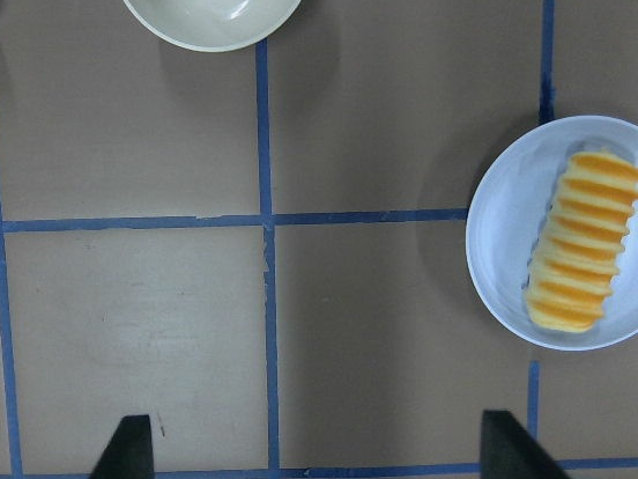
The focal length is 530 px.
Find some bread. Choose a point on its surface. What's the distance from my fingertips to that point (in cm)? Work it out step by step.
Where the fingertips would meet: at (312, 423), depth: about 16.0 cm
Bread: at (572, 269), depth: about 43.8 cm
Forward = object depth - fingertip depth = 43.8 - 16.0 = 27.8 cm
Right of the fingertips: about 23.4 cm
Down from the fingertips: about -2.5 cm
Total distance = sqrt(forward^2 + right^2 + down^2) = sqrt(27.8^2 + 23.4^2 + (-2.5)^2) = 36.4 cm
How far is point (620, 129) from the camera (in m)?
0.446
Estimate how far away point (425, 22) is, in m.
0.457
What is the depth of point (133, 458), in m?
0.127
